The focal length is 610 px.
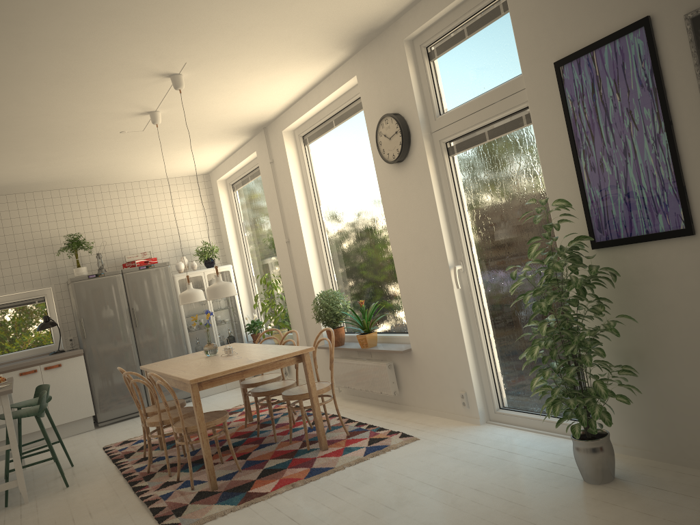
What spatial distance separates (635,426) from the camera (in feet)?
10.3

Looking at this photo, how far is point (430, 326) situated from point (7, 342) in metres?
5.40

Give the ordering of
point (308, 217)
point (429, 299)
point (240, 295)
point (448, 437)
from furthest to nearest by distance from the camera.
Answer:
point (240, 295) → point (308, 217) → point (429, 299) → point (448, 437)

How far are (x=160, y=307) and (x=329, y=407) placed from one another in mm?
2840

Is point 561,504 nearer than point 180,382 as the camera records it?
Yes

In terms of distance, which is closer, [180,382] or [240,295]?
[180,382]

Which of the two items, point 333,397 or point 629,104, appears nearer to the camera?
point 629,104

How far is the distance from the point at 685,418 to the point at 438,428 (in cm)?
180

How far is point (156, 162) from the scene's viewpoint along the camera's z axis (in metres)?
7.10

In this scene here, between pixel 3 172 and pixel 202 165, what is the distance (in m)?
2.30

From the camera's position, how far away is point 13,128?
4925 millimetres

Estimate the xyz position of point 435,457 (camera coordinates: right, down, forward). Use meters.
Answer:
(0.53, 1.24, 3.76)

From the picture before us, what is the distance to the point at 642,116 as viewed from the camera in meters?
2.80

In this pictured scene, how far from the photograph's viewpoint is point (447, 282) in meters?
4.28

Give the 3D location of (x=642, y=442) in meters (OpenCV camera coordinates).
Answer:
(1.50, 0.95, 3.12)

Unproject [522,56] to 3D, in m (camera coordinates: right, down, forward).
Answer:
(0.96, -1.12, 3.37)

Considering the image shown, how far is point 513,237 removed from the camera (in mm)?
3823

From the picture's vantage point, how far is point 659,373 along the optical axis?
2971 millimetres

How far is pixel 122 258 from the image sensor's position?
776 cm

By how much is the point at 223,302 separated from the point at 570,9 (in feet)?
19.2

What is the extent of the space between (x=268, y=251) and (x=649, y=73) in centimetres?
538

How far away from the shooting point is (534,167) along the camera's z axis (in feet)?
11.7

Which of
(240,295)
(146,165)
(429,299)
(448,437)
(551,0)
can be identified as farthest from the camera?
(240,295)
